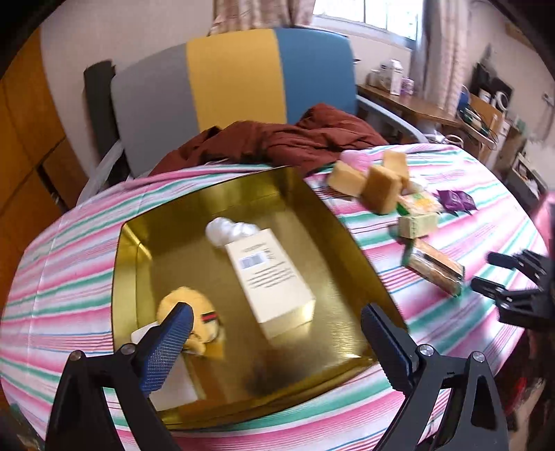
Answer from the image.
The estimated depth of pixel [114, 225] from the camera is 33.4 centimeters.
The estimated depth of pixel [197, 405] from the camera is 16.1 centimeters.
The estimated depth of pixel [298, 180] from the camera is 29.6 centimeters.
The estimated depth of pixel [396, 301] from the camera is 22.3 centimeters.
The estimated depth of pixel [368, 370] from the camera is 17.7 centimeters.
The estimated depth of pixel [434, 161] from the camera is 44.0 centimeters.
